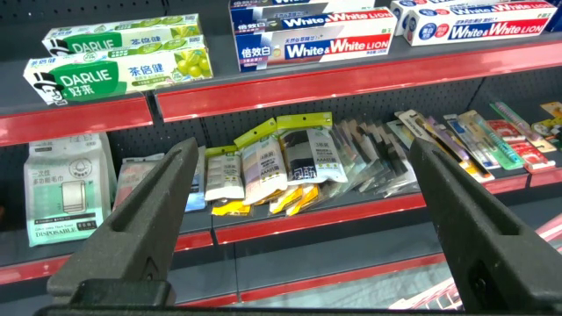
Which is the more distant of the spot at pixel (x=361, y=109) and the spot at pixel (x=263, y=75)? The spot at pixel (x=361, y=109)
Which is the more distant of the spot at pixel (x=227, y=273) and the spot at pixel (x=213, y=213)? The spot at pixel (x=227, y=273)
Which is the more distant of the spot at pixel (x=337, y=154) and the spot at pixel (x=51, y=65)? The spot at pixel (x=337, y=154)
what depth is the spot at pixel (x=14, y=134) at 15.6in
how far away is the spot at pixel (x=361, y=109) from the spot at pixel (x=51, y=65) 28.7in
